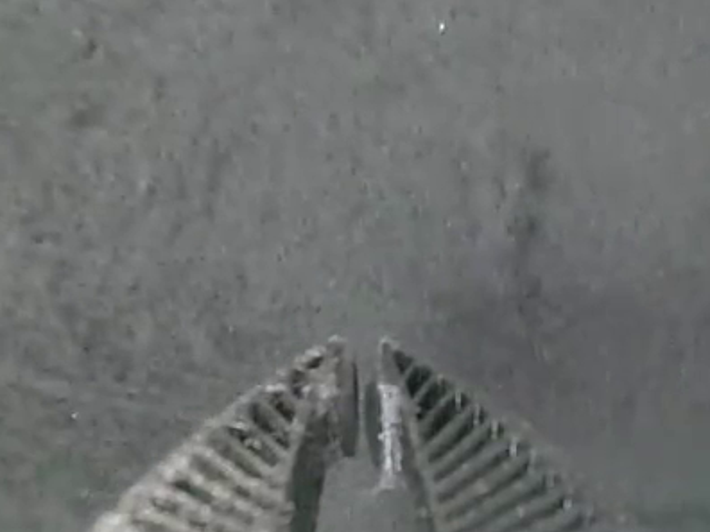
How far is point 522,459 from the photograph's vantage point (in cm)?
9.8

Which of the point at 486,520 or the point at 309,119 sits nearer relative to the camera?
the point at 486,520

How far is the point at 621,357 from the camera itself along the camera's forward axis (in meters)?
0.151

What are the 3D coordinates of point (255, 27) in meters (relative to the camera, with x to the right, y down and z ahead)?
(-0.018, -0.043, 0.148)

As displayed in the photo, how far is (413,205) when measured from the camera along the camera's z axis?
15.0cm

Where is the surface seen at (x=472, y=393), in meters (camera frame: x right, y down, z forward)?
(0.016, 0.017, 0.111)

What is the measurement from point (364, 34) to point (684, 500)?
106 millimetres

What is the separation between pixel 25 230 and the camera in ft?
0.496

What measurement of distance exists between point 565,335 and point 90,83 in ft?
0.321

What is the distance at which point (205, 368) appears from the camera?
152 mm

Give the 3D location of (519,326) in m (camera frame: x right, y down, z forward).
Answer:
(0.031, 0.011, 0.151)

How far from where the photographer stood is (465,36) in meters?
0.148

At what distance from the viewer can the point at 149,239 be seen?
15.1 cm

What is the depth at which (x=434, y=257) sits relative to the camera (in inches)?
5.91

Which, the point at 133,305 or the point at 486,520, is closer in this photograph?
the point at 486,520

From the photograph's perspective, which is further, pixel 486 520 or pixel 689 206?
pixel 689 206

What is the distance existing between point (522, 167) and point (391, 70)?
0.098 feet

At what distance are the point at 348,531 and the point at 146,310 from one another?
0.055 meters

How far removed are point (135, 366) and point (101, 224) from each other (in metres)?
0.026

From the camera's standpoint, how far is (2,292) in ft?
0.498
